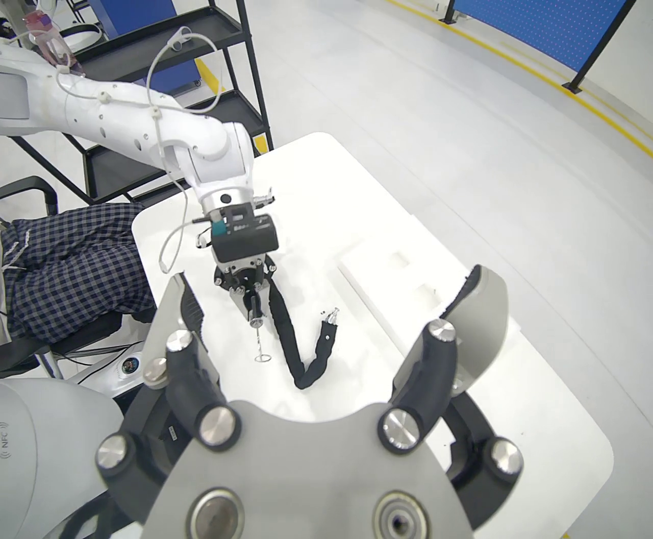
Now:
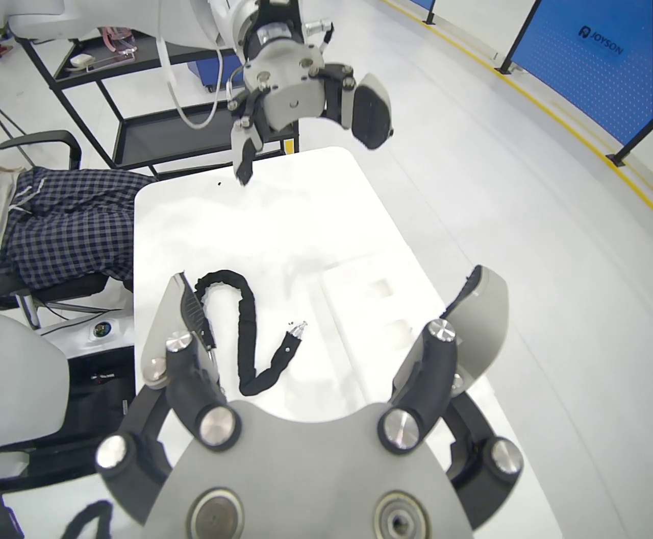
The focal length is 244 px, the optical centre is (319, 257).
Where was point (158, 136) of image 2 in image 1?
[126, 159]
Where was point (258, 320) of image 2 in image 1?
[291, 316]
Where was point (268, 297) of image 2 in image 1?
[295, 293]
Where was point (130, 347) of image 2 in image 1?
hidden
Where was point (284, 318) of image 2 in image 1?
[315, 309]
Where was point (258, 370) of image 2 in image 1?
[306, 363]
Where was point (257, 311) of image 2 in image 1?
[288, 308]
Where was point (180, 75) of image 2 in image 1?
hidden
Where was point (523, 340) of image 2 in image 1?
[522, 277]
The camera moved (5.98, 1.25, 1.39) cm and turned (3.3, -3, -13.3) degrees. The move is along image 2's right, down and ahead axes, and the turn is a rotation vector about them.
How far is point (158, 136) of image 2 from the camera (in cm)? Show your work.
Same point in image 1: (126, 159)
Lens distortion: too large to triangulate
Estimated depth: about 104.6 cm
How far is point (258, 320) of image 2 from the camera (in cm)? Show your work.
Same point in image 1: (291, 316)
Lens distortion: small
Without the rotation = (291, 316) rotated by (-3.3, 3, 13.3) degrees = (289, 324)
Shift in x = 289 - 258 = 31 px
Pixels from centre = 289 - 319 = -30 px
Depth = (focal length * move right - pixels from centre * move ahead) / shift = (244 * 5.98 - (-30) * 1.39) / 31 = (1459.12 - (-41.7)) / 31 = 1500.82 / 31 = 48.4 cm
